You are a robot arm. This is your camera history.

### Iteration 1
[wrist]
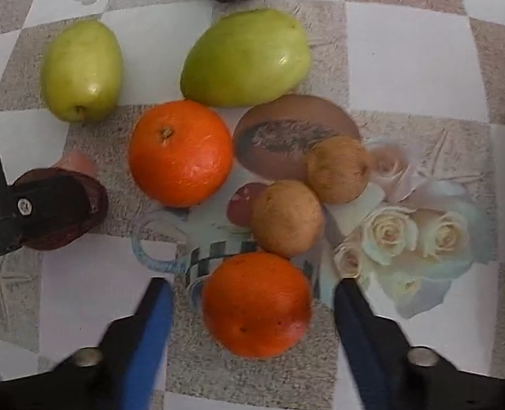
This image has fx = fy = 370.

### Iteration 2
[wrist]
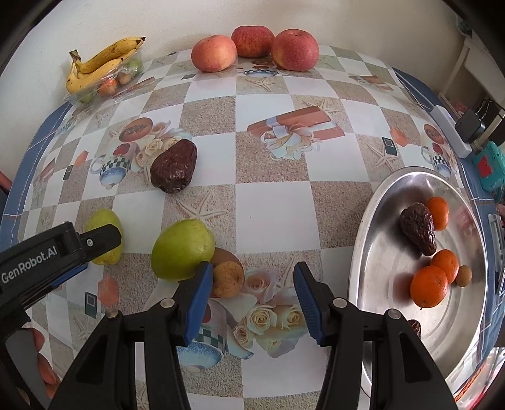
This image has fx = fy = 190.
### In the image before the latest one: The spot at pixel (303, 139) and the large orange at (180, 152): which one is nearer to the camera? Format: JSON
{"value": "large orange at (180, 152)"}


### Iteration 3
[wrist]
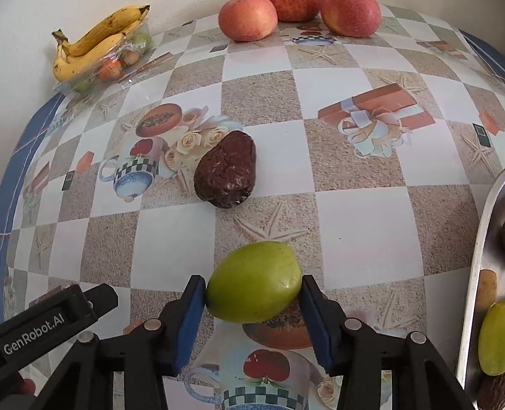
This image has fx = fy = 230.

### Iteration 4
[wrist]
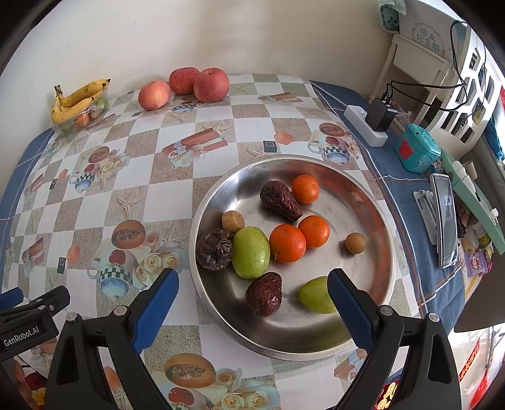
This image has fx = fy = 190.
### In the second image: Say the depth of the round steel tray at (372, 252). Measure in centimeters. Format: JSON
{"value_cm": 13.7}

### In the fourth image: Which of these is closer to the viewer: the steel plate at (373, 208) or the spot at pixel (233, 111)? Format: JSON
{"value": "steel plate at (373, 208)"}

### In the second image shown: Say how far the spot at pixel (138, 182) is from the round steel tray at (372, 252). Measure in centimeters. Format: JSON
{"value_cm": 22.7}

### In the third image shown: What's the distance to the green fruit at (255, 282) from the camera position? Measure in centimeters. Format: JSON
{"value_cm": 9.7}

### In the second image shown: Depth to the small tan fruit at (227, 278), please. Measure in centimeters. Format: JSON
{"value_cm": 12.1}

